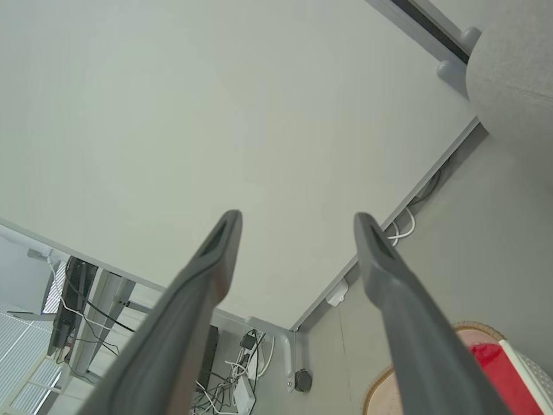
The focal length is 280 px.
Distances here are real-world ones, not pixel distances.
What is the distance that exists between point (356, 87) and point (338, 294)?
26.15 inches

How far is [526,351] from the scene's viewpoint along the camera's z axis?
41.6 centimetres

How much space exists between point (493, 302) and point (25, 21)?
3.630ft

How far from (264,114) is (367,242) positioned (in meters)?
0.635

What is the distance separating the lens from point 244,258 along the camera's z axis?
2.880ft

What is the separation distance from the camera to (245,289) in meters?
0.950

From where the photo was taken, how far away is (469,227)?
0.623 meters

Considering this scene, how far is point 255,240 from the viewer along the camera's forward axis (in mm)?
852

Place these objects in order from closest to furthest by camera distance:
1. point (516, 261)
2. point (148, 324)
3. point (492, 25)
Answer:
1. point (148, 324)
2. point (492, 25)
3. point (516, 261)

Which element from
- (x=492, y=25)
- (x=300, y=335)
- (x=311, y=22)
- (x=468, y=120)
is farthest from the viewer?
(x=300, y=335)

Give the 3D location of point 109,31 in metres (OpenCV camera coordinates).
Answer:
(-0.349, -0.367, 0.603)

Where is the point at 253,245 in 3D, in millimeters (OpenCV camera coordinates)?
(-68, 114, 861)

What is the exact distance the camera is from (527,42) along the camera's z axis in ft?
0.819

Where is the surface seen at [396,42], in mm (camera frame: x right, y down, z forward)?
(260, -361, 586)

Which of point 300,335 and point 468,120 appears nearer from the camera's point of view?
point 468,120

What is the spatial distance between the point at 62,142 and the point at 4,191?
10.04 inches

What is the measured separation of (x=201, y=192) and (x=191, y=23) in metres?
0.392

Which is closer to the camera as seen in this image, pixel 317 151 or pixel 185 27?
pixel 185 27

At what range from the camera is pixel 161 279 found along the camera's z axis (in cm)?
93.6

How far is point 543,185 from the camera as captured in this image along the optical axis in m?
0.503

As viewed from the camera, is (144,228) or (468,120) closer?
(468,120)

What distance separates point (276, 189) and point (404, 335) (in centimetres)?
71.0

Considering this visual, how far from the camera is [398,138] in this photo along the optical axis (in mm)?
687
